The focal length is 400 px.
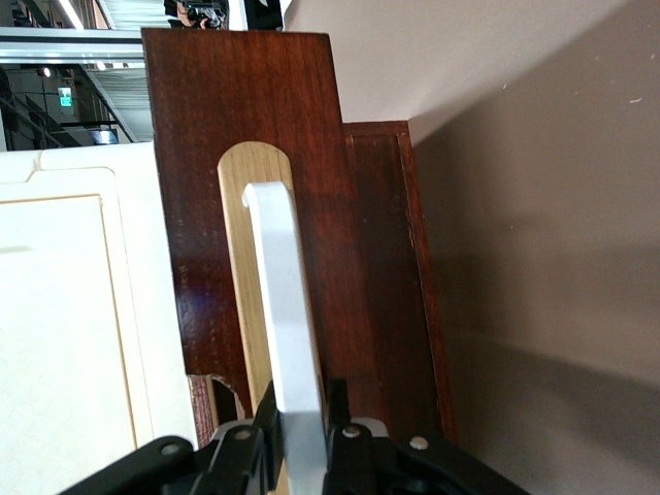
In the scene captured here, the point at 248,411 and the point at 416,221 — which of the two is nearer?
the point at 248,411

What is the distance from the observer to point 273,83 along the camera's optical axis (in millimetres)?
164

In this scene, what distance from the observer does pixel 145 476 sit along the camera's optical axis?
0.096 metres

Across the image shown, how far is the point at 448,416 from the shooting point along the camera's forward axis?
0.337m

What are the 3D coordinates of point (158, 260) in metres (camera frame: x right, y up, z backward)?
(-0.127, -0.005, -0.290)

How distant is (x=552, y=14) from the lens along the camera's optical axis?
188mm

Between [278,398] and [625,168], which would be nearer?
[278,398]

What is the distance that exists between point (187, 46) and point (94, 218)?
17.8 cm

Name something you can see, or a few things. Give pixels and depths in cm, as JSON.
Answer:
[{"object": "white bar handle", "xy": [284, 310], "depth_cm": 13.0}]

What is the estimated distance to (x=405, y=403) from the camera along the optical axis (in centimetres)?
33.5

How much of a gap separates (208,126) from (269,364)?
9.5 cm

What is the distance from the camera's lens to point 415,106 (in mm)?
319

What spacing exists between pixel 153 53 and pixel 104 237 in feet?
0.570

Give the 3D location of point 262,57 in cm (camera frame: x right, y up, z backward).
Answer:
(-2.9, 8.0, -16.3)

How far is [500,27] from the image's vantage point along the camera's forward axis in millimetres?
220

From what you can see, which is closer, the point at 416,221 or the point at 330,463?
the point at 330,463

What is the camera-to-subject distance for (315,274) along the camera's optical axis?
0.164 metres

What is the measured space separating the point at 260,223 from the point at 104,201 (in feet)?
0.682
